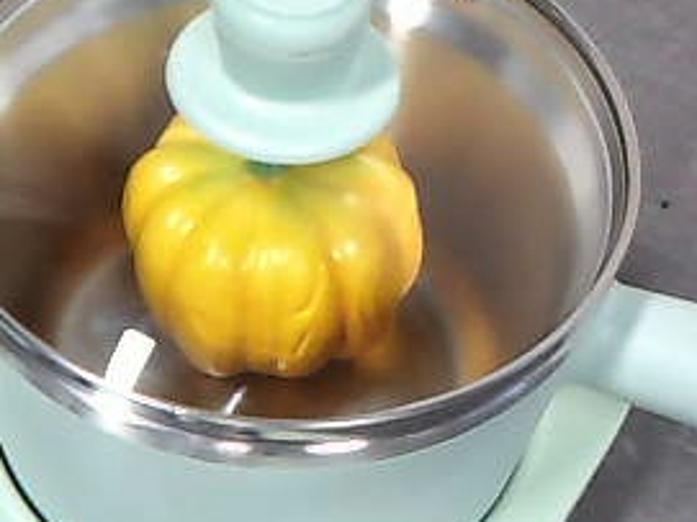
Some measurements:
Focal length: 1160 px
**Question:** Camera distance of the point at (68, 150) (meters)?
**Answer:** Maybe 0.300m.

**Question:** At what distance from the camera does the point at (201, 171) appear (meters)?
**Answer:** Roughly 0.299m from the viewpoint.

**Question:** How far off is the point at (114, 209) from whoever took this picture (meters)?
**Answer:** About 0.318m.

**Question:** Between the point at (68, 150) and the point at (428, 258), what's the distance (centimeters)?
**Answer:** It's about 10.0cm.

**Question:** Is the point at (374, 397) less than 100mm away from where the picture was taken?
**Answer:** no

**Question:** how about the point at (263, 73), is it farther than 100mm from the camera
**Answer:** yes

